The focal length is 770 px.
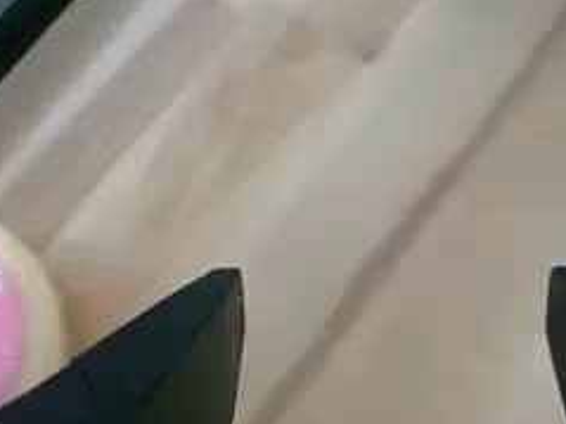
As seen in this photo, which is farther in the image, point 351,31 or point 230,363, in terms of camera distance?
point 351,31

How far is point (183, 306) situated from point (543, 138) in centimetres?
15.0

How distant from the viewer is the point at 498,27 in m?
0.22

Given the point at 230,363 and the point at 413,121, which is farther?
the point at 413,121

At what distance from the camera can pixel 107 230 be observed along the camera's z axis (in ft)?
0.76

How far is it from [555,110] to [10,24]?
6.63 inches

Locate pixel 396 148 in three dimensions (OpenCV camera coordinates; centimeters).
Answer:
(3.3, -1.9, 22.0)

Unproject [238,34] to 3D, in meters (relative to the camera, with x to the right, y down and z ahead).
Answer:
(-0.014, -0.056, 0.240)

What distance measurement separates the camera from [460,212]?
21.2 cm

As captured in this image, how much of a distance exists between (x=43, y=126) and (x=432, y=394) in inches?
5.64

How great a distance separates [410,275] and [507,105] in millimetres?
57

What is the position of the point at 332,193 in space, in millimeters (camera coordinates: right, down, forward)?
(15, -6, 221)

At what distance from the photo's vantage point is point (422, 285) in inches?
8.23

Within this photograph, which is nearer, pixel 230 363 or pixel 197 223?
pixel 230 363

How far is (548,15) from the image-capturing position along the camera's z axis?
22.1 cm

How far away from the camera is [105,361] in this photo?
0.254ft

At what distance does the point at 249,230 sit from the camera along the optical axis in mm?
223

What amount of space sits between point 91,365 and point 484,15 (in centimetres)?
18.4

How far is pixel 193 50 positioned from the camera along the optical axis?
0.795ft

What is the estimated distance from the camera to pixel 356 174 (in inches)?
8.69

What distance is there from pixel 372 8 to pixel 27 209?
12.3cm
